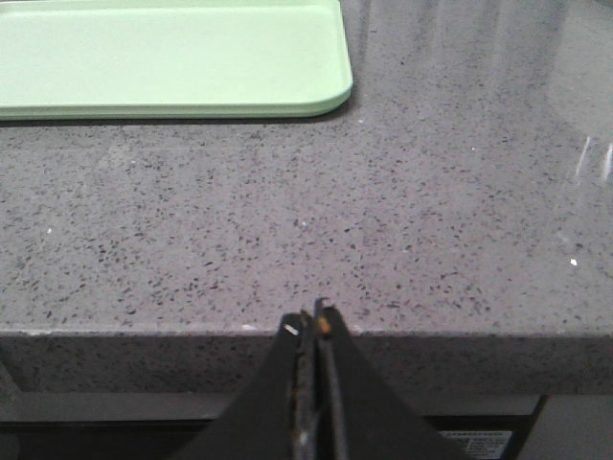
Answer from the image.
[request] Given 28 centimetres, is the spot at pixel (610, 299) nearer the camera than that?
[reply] yes
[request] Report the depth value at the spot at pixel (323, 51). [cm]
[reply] roughly 39.1 centimetres
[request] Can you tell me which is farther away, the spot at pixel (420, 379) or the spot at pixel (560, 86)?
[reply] the spot at pixel (560, 86)
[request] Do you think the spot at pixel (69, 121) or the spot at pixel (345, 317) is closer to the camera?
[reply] the spot at pixel (345, 317)
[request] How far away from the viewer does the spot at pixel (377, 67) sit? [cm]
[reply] roughly 36.6 centimetres
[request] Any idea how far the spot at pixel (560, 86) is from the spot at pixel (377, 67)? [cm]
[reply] roughly 12.8 centimetres
